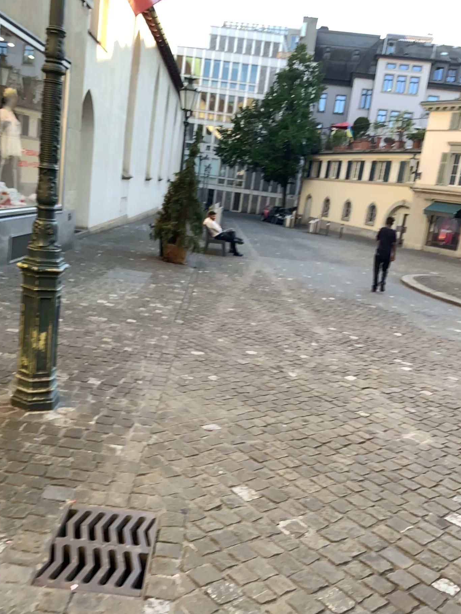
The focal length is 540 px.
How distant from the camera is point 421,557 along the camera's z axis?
7.33 feet

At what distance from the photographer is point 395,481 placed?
287 centimetres

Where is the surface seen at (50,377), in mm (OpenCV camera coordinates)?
(-1142, 451, 3418)

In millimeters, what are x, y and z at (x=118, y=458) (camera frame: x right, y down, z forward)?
(-553, 749, 2665)

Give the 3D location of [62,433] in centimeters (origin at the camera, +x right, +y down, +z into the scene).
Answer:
(-88, 66, 282)

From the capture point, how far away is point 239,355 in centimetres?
491

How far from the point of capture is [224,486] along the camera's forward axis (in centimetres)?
256

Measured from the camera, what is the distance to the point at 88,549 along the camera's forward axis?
1.99 meters

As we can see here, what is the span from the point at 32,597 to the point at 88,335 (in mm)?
3234

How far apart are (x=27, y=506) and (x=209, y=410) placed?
4.96 ft

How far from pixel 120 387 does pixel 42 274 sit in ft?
3.42

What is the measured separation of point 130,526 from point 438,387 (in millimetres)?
3425

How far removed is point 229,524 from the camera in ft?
7.37

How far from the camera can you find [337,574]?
6.65 ft

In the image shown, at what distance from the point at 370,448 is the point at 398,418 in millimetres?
695

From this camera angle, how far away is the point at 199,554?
2.02m

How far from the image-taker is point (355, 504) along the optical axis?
8.45 ft

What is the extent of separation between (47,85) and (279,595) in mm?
2629
